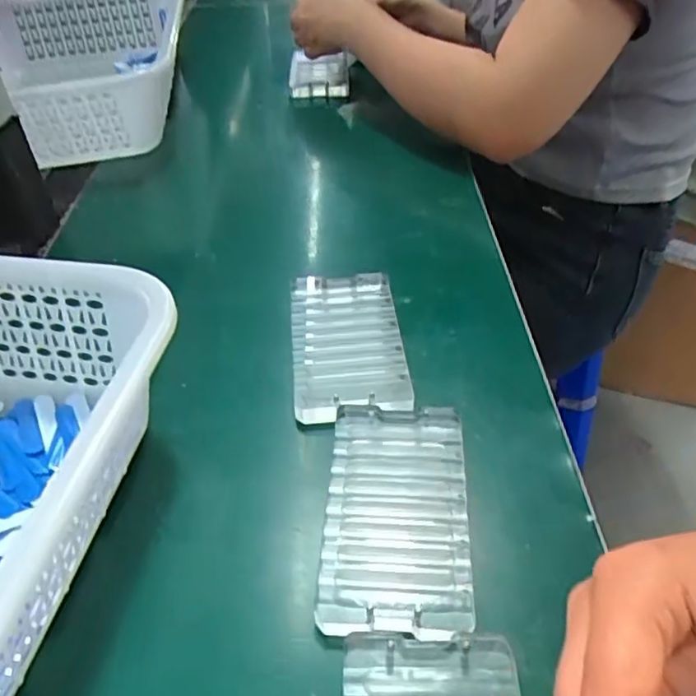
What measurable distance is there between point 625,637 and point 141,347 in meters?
0.231

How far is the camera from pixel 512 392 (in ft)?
1.252

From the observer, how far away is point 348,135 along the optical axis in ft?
2.253

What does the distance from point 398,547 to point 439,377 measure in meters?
0.123

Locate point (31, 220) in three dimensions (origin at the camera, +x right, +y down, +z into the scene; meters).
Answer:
(-0.241, -0.097, 0.486)

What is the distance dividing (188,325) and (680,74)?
0.567m

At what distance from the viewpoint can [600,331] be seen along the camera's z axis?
804mm

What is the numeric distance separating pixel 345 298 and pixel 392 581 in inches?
8.01

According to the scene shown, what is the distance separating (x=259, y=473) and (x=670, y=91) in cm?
59.9

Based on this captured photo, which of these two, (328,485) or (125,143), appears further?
(125,143)

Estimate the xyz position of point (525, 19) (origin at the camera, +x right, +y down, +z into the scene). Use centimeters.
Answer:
(15.3, -28.3, 54.8)

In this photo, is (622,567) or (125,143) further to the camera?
(125,143)

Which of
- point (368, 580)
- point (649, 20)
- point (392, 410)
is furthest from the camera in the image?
point (649, 20)

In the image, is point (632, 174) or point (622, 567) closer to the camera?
point (622, 567)

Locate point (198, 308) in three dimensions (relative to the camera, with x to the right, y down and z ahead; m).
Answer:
(-0.100, -0.027, 0.425)

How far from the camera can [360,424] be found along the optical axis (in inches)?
13.76

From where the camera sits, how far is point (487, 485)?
31.9 centimetres

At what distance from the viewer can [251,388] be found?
38.8 cm

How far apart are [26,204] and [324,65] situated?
45.1cm

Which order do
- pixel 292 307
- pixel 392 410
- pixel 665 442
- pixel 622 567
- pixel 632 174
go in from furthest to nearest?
pixel 665 442 > pixel 632 174 > pixel 292 307 > pixel 392 410 > pixel 622 567

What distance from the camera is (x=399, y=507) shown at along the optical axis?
0.308m

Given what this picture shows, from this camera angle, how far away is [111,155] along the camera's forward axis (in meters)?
0.614

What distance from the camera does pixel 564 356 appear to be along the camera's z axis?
32.16 inches
